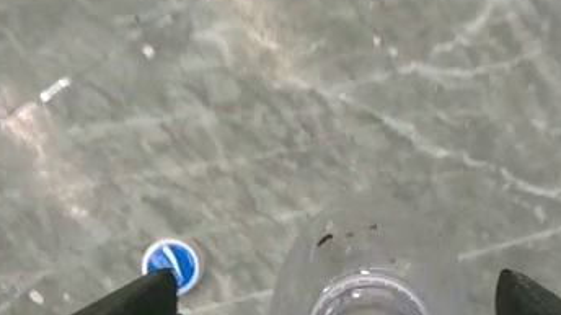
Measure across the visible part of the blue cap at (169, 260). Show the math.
True span ≈ 3.0 cm
Edges: (147, 249), (199, 275)
Span in the image = √((199 − 147)² + (275 − 249)²) = 58 px
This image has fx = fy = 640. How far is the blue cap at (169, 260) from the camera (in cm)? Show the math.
Depth = focal length × true span / span in the image = 640 × 3.0 / 58 = 33.1 cm
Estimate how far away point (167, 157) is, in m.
0.34
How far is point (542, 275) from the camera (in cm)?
36.3
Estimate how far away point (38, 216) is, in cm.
33.5
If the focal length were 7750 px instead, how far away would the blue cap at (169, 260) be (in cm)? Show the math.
Depth = focal length × true span / span in the image = 7750 × 3.0 / 58 = 400.9 cm
